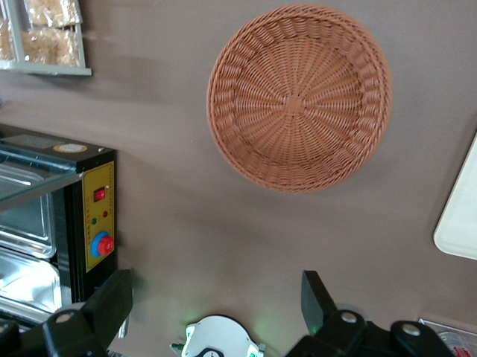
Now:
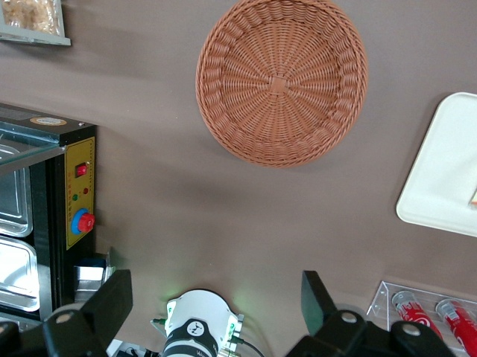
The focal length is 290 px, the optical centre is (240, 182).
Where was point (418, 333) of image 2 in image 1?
on the gripper
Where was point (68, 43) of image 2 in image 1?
[89, 73]
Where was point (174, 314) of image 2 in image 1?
[191, 341]
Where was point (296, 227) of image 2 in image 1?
[318, 255]
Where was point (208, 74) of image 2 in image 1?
[219, 96]
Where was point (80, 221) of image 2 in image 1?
[99, 244]
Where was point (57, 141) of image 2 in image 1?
[74, 168]
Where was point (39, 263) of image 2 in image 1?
[62, 284]
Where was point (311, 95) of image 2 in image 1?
[330, 114]
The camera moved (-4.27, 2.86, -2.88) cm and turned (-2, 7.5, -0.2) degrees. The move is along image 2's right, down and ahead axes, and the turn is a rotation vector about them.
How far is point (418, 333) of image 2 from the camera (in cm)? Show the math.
Match in image 1: it moves with the camera, so can't triangulate
Estimated depth ≈ 9.3 cm
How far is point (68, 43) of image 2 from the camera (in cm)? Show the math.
Match in image 1: (89, 73)
Lens distortion: small
With the camera's turn undone = (89, 73) rotated by (2, -7.5, 0.2) degrees = (35, 51)
Disparity in x = 35 - 68 = -33 px
Pixels from centre = 35 - 240 = -205 px
Depth = (focal length * move right - pixels from centre * move ahead) / disparity = (290 * (-4.27) - (-205) * (-2.88)) / (-33) = (-1238.3 - 590.4) / (-33) = -1828.7 / (-33) = 55.4 cm
